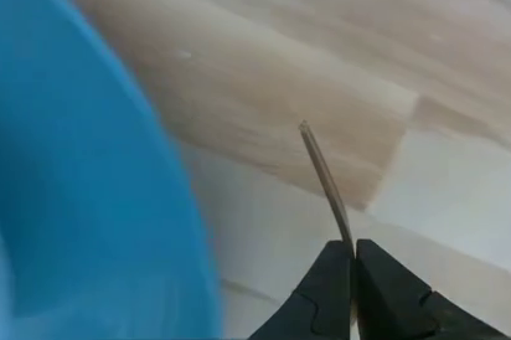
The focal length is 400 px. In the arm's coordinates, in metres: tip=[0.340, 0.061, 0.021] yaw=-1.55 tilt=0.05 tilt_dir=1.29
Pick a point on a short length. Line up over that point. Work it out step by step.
Short length: pixel (320, 164)
Where the gripper would land: (345, 206)
Offset right in the image: about -0.009 m
Offset up in the image: about 0.015 m
Image right, in the arm's axes = (cos(yaw), sin(yaw)) = (cos(-1.55), sin(-1.55)) = (0.021, -1.000)
Image up, in the arm's axes = (-sin(yaw), cos(yaw)) = (1.000, 0.021)
Move = offset right * image right + offset up * image up = -0.009 * (0.021, -1.000) + 0.015 * (1.000, 0.021) = (0.015, 0.009) m
Goal = tip + move = (0.340, 0.061) + (0.015, 0.009) = (0.355, 0.070) m
Length of the move = sqrt(0.015^2 + 0.009^2) = 0.017 m
Lined up to begin with (within 0.02 m)? 0.017 < 0.02, so yes
